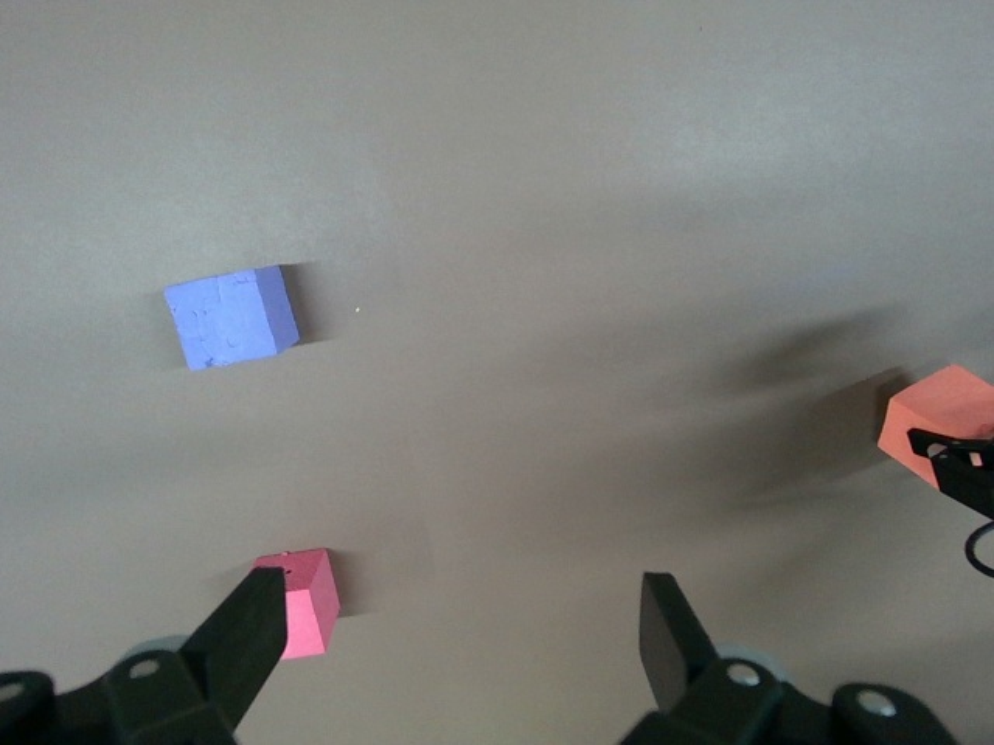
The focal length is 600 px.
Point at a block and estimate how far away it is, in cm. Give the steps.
Pixel: (233, 317)
Endpoints: (178, 329), (289, 306)
Size in the image = √((289 - 178)² + (329 - 306)²) = 113 px
Actual size ≈ 7.5 cm
Depth = focal length · actual size / size in the image = 600 · 7.5 / 113 = 39.8 cm
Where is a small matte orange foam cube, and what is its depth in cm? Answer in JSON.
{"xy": [951, 404], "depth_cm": 44.5}
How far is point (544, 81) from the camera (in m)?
0.428
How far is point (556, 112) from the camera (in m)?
0.434
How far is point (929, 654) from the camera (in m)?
0.580
